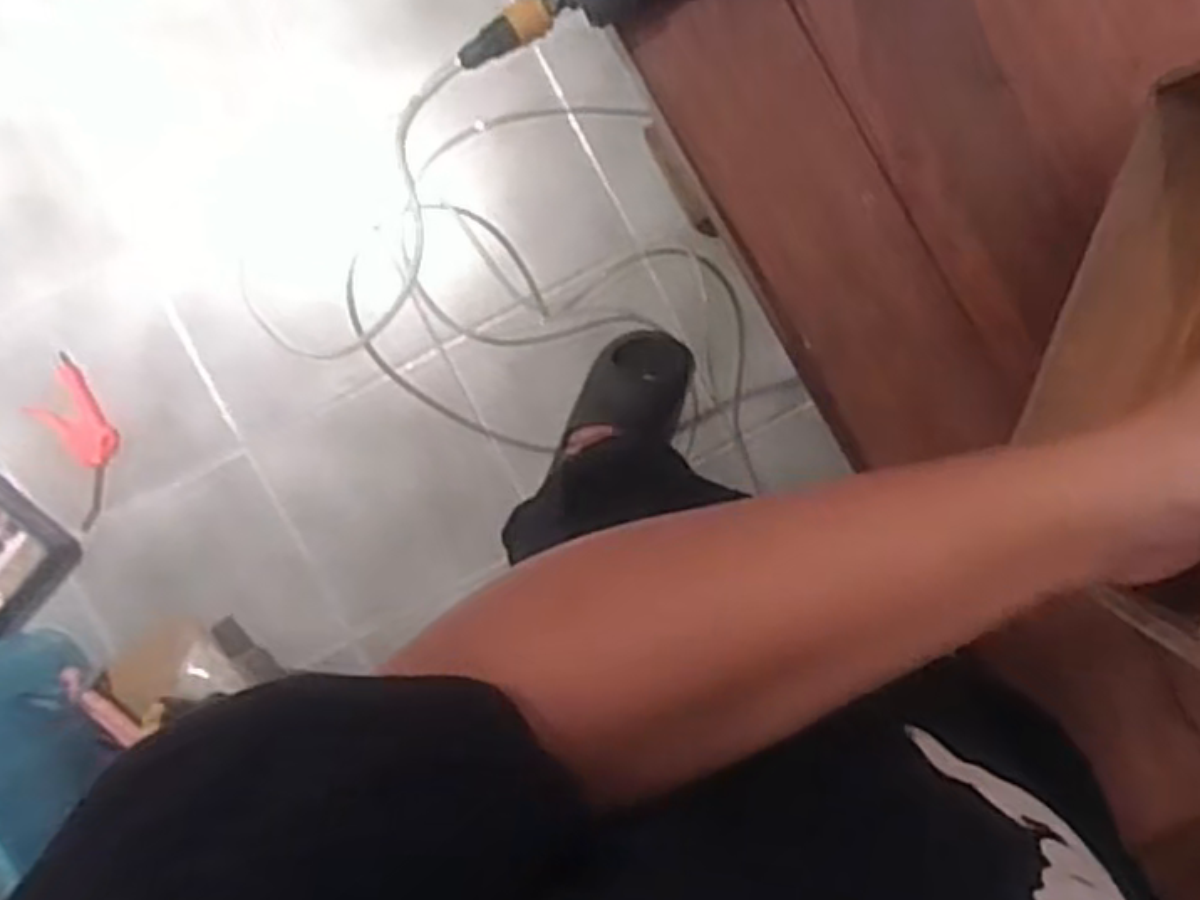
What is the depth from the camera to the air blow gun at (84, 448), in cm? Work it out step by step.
Opposite edges: (61, 354), (86, 535)
True size across the view ≈ 24.5 cm
Size in the image = sqrt((86 - 61)^2 + (535 - 354)^2) = 183 px
Focal length ≈ 1080 px
Distance from the camera = focal length * true size / size in the image = 1080 * 24.5 / 183 = 144.6 cm
